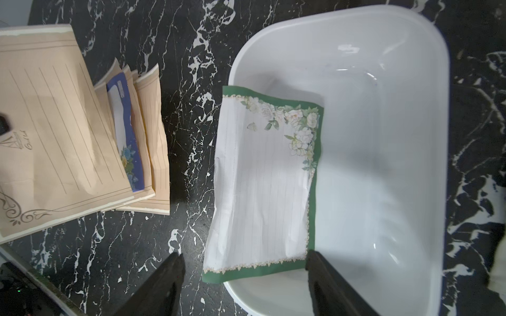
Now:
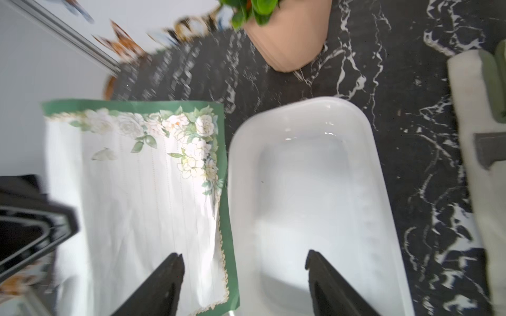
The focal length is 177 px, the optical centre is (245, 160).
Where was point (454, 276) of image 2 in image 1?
[460, 247]
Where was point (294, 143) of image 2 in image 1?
[313, 80]
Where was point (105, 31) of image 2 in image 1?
out of view
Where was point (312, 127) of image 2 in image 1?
[346, 58]
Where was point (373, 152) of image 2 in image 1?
[443, 101]
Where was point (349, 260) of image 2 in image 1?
[357, 223]
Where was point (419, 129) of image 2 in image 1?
[478, 81]
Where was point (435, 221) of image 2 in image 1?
[460, 192]
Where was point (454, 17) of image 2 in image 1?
out of view
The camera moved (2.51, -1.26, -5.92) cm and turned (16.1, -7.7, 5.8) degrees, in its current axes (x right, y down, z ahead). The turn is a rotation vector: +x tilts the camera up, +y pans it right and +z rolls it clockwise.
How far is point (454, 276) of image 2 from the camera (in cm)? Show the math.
Same point in image 1: (460, 247)
Lens distortion: small, but non-square pixels can throw off triangulation
Depth by eye ~ 16.9 cm
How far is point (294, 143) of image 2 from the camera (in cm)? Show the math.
Same point in image 1: (313, 80)
Lens distortion: small, but non-square pixels can throw off triangulation
Depth by eye ~ 26.4 cm
